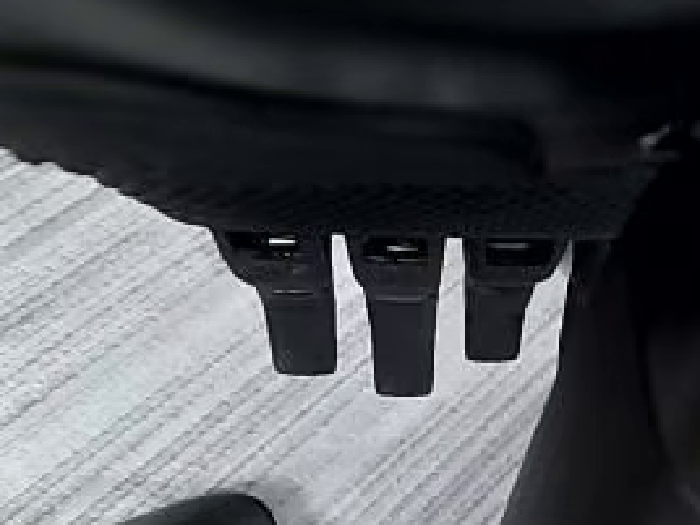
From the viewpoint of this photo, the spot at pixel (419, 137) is 7.3 cm away.
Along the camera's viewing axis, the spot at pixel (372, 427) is 66.9 cm out.
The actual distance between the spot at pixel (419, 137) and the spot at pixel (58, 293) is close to 63.2 cm.
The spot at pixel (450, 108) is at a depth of 6.6 cm.
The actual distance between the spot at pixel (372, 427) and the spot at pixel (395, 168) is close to 60.6 cm.
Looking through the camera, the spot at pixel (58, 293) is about 66.2 cm away.
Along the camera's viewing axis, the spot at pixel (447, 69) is 6.2 cm out.
